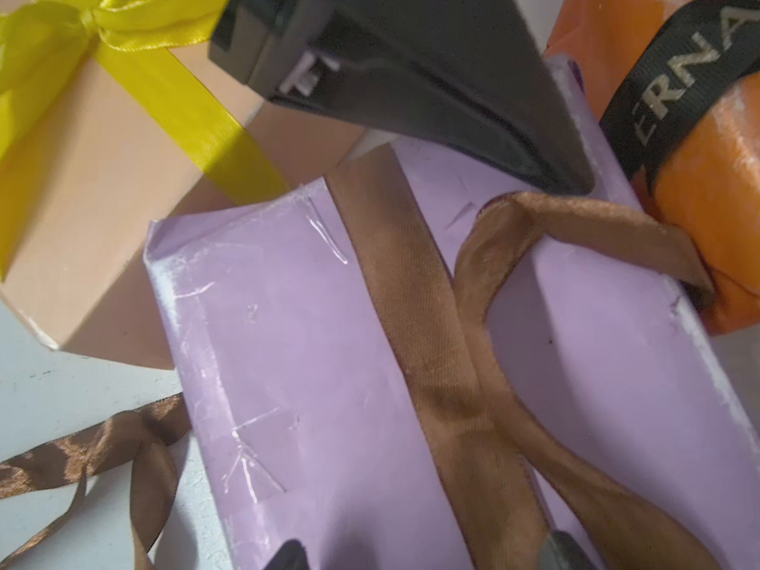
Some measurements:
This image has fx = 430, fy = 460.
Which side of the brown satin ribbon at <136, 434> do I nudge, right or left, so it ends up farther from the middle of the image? right
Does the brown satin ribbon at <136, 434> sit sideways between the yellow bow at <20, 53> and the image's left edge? no
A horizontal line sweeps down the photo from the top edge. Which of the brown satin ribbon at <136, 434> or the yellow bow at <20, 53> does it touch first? the yellow bow
